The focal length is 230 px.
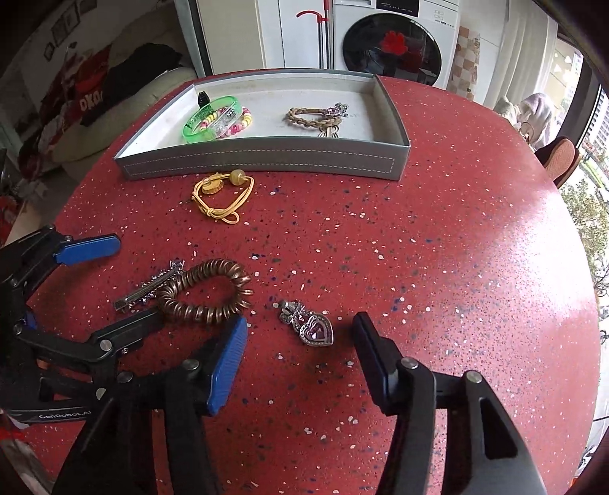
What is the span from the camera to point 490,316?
11.8 cm

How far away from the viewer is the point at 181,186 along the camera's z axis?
0.19 metres

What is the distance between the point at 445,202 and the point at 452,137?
13.8 cm

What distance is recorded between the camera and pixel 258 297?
138 mm

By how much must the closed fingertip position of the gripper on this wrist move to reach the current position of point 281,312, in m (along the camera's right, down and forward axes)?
(-0.011, -0.006, 0.003)

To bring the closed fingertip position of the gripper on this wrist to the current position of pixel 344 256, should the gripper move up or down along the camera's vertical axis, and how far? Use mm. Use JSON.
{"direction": "up", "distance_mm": 39}

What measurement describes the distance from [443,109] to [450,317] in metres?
0.34

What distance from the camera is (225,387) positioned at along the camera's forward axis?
0.247ft

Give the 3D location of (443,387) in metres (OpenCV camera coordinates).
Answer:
(0.053, 0.046, 0.064)

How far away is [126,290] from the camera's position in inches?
5.68

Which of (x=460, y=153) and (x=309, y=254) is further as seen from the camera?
(x=460, y=153)

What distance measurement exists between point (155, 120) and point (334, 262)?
29.4 cm

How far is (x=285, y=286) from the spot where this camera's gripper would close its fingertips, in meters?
0.03

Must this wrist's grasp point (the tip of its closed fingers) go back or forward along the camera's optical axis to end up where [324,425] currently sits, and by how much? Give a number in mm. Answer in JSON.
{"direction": "back", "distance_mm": 29}

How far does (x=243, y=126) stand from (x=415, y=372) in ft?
0.85

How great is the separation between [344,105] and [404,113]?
10.4 centimetres

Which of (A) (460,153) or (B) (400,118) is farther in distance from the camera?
(A) (460,153)

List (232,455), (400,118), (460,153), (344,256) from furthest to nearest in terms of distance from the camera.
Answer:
1. (460,153)
2. (400,118)
3. (344,256)
4. (232,455)

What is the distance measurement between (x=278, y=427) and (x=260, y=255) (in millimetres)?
106

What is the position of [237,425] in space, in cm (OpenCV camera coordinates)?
(-3.3, 9.0, 10.1)

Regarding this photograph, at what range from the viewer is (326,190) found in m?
0.18

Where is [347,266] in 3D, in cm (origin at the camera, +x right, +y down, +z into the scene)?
(3.1, 0.4, 14.4)

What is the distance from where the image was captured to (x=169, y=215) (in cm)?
17.6

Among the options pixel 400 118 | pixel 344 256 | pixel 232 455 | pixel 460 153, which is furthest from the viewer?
pixel 460 153

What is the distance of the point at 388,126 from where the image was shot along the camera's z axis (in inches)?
7.83

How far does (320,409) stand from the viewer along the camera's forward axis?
0.10 m

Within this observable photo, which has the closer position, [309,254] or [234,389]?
[234,389]
